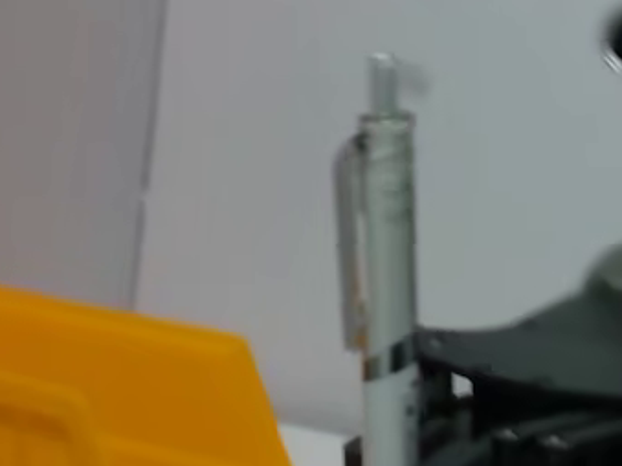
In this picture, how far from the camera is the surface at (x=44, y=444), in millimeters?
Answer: Roughly 415 millimeters.
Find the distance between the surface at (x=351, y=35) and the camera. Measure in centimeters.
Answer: Roughly 82.0 centimeters.
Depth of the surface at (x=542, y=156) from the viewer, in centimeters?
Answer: Roughly 78.9 centimeters.
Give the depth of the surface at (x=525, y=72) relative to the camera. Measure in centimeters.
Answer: Roughly 78.8 centimeters.
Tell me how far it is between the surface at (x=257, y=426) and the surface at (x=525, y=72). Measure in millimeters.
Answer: Roughly 377 millimeters.
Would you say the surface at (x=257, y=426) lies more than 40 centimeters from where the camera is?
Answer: Yep.
